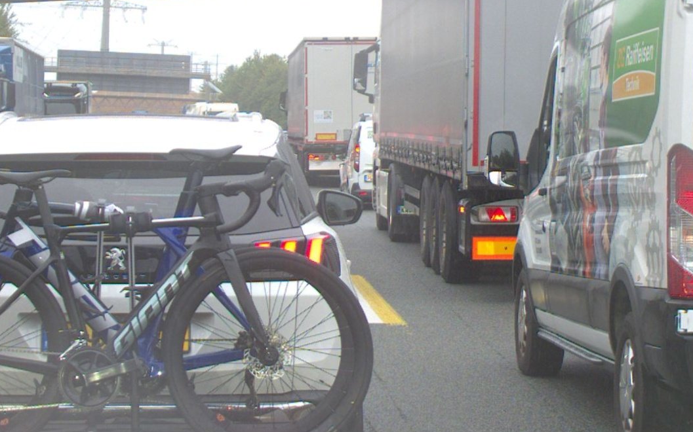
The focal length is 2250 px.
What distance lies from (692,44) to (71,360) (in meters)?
3.36

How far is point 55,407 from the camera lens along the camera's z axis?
7195 mm

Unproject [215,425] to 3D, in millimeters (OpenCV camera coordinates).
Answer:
(-417, 663, 7137)

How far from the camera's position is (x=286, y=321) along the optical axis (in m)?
7.75

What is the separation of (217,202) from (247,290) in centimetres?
30

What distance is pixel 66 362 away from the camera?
291 inches

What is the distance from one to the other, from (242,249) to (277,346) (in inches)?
13.0

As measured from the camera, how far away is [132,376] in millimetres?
7085

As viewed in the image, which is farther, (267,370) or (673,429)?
(673,429)

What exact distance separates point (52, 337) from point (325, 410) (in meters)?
1.04

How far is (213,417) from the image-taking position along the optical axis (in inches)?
281

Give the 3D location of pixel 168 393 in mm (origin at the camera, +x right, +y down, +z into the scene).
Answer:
(-569, 564, 7202)

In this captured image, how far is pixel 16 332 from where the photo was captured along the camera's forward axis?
7.64 meters

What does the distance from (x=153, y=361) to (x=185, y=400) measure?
17 cm

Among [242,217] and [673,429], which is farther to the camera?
[673,429]

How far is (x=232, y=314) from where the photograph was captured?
7267 millimetres

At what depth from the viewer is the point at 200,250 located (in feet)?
23.8

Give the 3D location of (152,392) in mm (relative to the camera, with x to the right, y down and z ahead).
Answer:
(-620, 561, 7178)

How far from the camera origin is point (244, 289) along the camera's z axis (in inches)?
283

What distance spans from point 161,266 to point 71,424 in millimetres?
626

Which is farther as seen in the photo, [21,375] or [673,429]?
[673,429]
